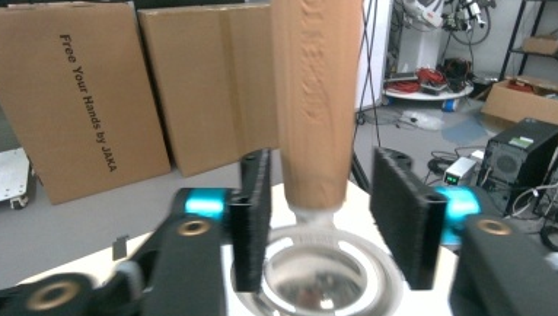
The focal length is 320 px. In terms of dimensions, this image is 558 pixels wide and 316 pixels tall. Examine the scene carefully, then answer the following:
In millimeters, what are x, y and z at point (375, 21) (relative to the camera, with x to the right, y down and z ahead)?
(664, -944, 2167)

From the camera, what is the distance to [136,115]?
164.3cm

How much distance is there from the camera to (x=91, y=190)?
1.682m

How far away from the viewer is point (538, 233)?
4.362ft

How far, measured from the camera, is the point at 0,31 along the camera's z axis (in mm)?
1256

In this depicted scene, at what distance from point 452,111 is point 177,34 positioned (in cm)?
223.5

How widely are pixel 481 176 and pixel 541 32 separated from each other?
1.999m

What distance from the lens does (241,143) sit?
6.307 ft

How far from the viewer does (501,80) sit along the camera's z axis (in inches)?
98.55

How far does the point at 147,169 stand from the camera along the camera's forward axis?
1792mm

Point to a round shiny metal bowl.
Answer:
(316, 281)

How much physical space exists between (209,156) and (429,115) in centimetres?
179.6

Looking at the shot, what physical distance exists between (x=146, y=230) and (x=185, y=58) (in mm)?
835

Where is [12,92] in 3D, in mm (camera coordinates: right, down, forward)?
(-1105, -272, 1349)

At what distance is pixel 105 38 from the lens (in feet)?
4.730

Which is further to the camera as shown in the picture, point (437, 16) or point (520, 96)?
point (437, 16)

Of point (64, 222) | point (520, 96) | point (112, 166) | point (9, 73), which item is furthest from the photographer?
point (520, 96)

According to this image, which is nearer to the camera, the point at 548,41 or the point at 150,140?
the point at 150,140
